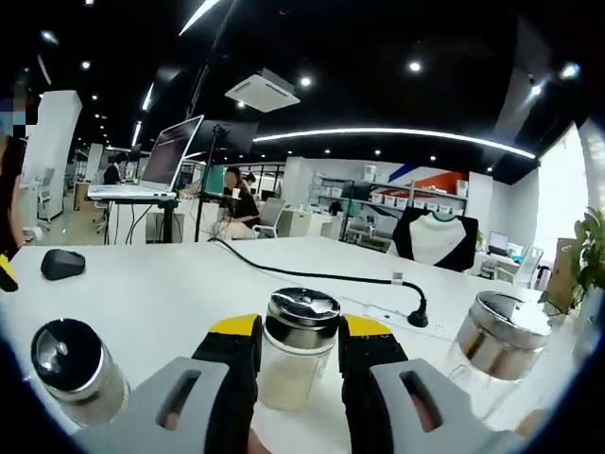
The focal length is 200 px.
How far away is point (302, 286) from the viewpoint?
356 mm

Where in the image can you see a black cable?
(331, 276)

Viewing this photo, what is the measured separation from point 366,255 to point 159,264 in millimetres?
676

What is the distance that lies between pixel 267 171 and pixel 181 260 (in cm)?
565.8

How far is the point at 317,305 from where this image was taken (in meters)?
0.116

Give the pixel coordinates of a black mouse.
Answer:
[64, 264]

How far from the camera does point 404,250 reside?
891mm

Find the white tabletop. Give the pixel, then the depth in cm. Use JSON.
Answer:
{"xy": [170, 288], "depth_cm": 23.6}

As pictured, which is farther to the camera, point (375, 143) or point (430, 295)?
point (375, 143)

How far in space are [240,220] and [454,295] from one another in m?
1.945

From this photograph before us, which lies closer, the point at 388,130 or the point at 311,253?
the point at 311,253

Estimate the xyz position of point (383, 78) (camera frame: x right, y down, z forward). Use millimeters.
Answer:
(1205, -2167, 2125)

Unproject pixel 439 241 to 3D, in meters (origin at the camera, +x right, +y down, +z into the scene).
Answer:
(0.652, 0.071, 0.775)

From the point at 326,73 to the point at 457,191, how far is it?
3.704 m

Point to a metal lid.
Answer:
[496,336]

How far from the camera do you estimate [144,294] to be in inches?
7.72

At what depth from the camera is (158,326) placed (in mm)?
153

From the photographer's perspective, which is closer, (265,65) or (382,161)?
(265,65)

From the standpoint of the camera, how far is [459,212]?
11.225 feet

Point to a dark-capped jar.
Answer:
(76,374)

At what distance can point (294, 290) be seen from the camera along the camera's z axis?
13.0cm

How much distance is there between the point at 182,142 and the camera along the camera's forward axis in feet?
1.522
